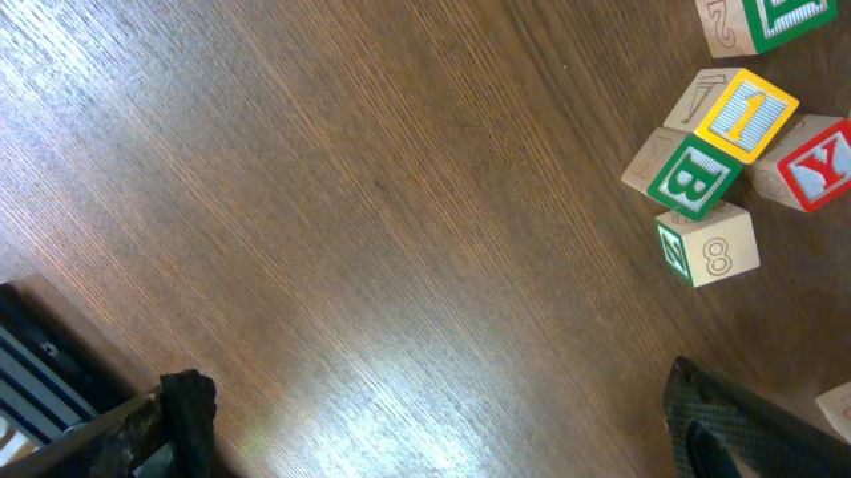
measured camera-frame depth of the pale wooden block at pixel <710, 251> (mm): 198
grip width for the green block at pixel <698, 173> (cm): 2.9
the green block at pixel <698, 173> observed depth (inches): 7.3
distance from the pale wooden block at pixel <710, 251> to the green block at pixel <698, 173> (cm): 3.9
